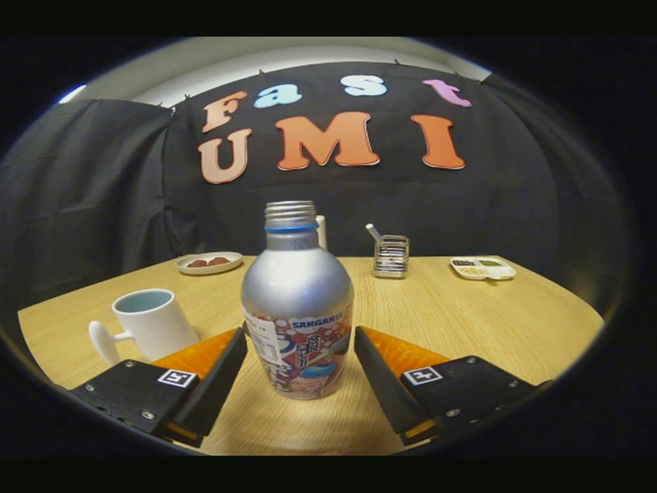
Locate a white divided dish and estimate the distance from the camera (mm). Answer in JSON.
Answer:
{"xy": [482, 268], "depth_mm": 474}

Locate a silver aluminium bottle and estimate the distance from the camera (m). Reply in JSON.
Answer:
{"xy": [298, 308], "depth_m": 0.113}

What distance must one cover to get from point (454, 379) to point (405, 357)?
38mm

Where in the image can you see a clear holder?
(391,255)

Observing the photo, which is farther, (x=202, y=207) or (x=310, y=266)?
(x=202, y=207)

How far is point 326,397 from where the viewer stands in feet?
0.51

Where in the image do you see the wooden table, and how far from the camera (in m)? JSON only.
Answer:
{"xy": [465, 315], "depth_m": 0.292}

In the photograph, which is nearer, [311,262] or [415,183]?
[311,262]

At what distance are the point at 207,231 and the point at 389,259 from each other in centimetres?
87.2

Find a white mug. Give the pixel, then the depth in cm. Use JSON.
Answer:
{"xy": [150, 329], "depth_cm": 15.3}

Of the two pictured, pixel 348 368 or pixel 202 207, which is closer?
pixel 348 368

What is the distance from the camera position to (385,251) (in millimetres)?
513

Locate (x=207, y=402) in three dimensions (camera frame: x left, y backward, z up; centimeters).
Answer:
(4.8, -6.3, -7.7)

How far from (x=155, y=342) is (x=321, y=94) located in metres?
1.02

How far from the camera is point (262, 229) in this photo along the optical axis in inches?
35.79

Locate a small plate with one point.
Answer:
(209, 262)

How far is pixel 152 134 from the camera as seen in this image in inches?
30.41

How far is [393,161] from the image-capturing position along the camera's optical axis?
0.75 m

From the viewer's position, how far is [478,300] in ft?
1.09

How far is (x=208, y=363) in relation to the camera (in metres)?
0.09

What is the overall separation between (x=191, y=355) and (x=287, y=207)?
11.1 centimetres

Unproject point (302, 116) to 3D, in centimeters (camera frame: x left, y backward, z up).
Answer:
(8.1, -75.9, 60.7)

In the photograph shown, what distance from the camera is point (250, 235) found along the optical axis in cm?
93.2
